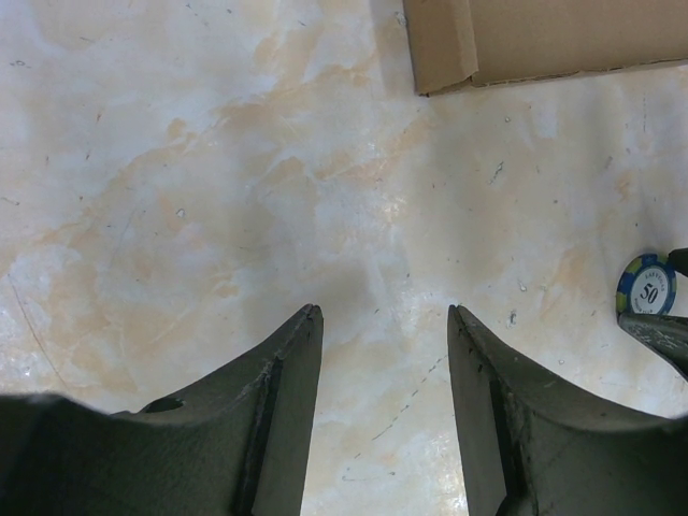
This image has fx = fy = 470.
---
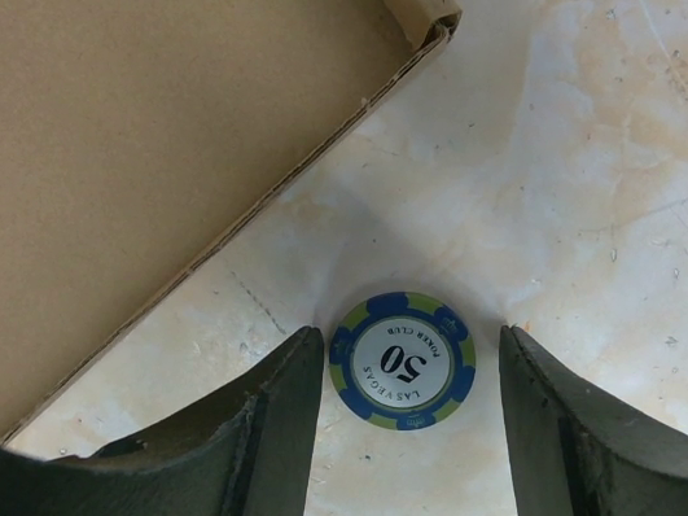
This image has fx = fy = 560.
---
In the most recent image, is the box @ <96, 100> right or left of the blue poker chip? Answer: left
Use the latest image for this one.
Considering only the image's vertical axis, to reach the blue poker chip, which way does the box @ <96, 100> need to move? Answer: down
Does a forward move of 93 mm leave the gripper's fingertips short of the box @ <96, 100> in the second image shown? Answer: no
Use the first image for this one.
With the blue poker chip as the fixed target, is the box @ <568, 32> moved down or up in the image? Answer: down
